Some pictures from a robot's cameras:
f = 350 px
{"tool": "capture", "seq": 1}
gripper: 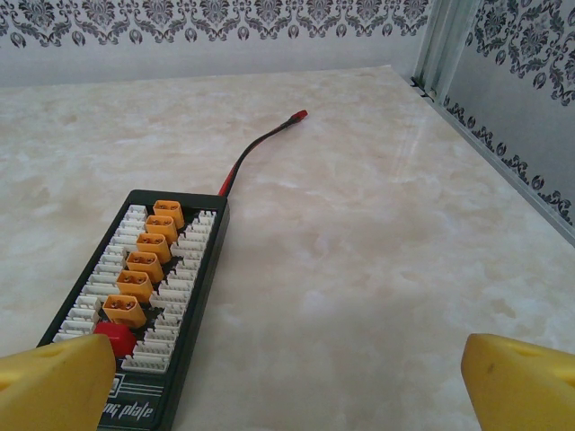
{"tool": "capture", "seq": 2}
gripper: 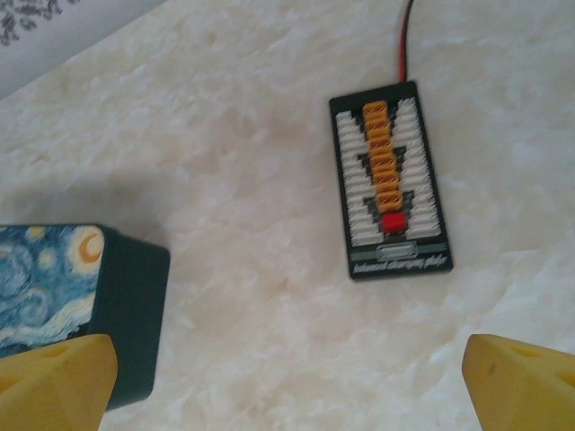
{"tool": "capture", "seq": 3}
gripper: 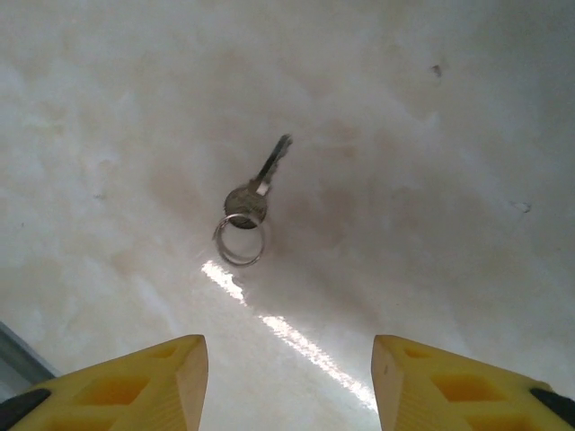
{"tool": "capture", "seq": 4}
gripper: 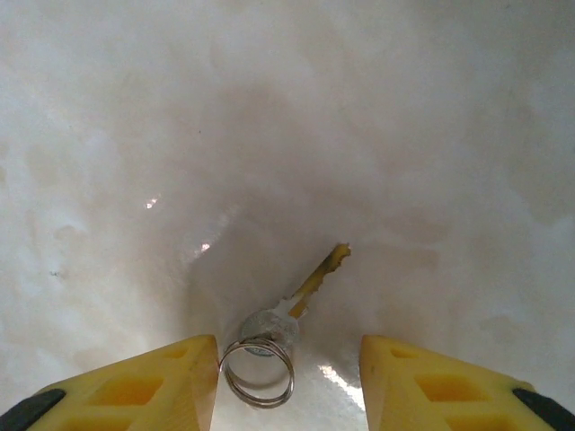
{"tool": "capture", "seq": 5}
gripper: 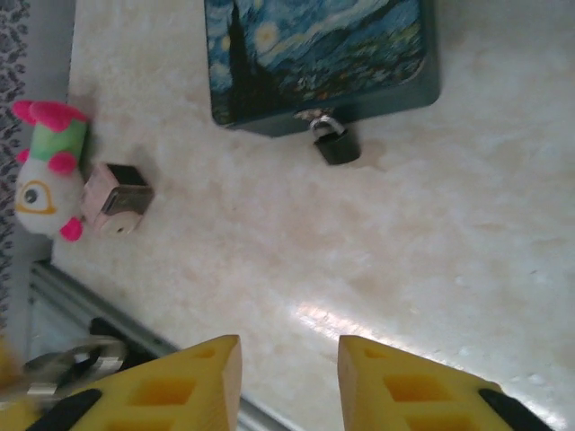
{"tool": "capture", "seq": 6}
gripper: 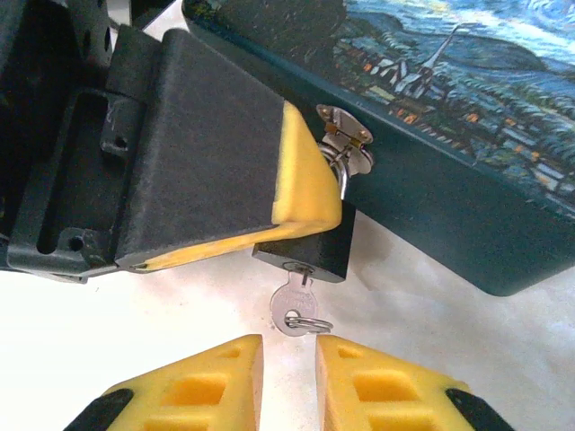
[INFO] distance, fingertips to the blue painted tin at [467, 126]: 83mm
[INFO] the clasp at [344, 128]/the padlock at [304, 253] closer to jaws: the padlock
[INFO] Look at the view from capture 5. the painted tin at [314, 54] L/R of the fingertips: right
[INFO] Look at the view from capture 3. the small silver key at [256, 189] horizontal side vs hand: left
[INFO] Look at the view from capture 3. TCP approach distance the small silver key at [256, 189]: 59mm
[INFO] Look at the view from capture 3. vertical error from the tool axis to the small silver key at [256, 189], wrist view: 23mm up
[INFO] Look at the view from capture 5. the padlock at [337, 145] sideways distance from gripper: 42mm right
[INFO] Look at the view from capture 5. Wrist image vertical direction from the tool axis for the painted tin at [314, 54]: up
